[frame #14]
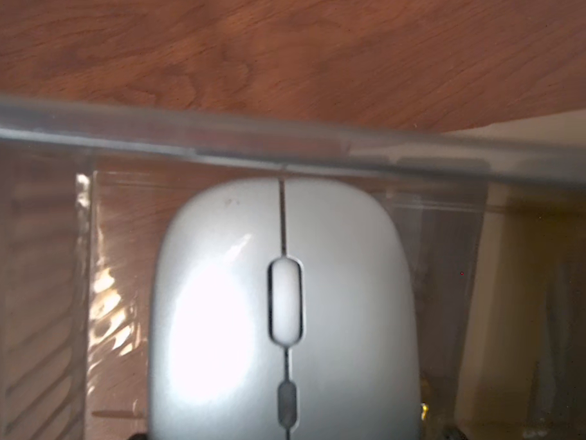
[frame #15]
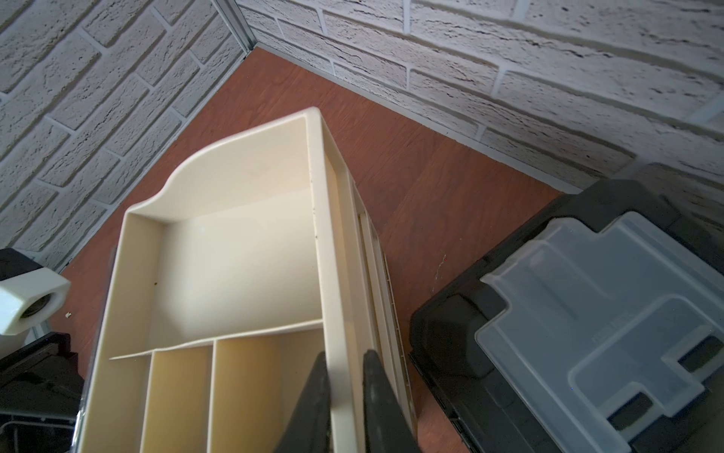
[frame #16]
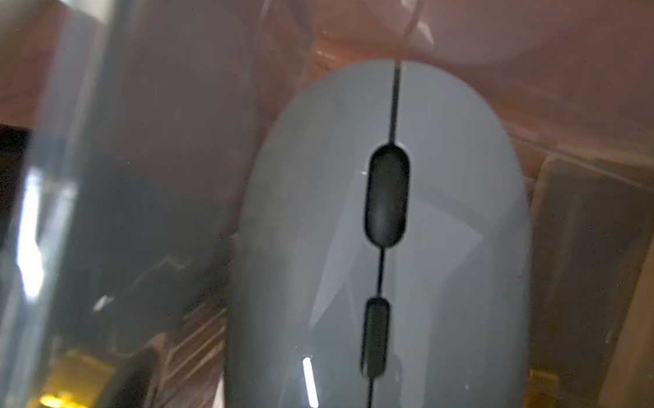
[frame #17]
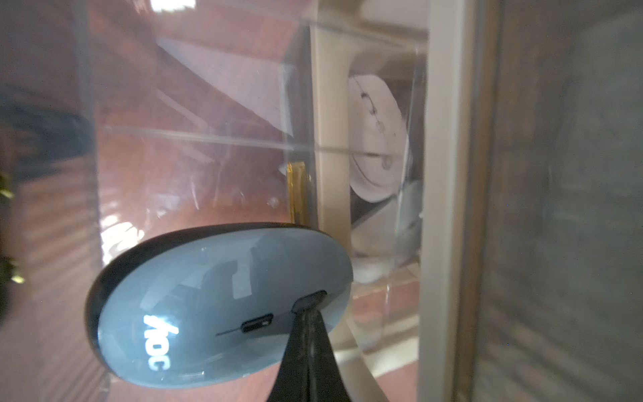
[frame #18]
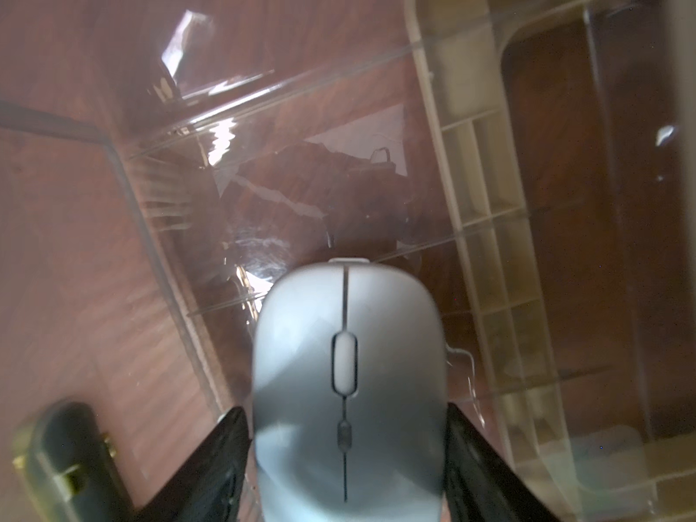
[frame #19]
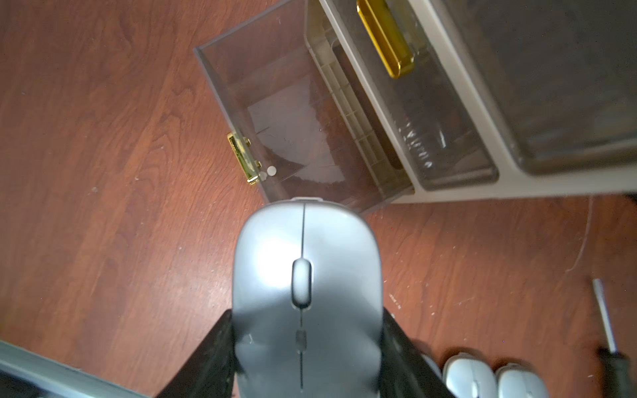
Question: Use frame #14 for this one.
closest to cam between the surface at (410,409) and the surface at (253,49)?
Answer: The surface at (410,409).

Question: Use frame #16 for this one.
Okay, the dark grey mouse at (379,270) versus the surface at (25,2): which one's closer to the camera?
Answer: The dark grey mouse at (379,270).

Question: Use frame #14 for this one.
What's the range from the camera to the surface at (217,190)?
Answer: 0.096 meters.

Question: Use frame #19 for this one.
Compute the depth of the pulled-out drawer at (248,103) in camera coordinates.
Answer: 0.255 meters.

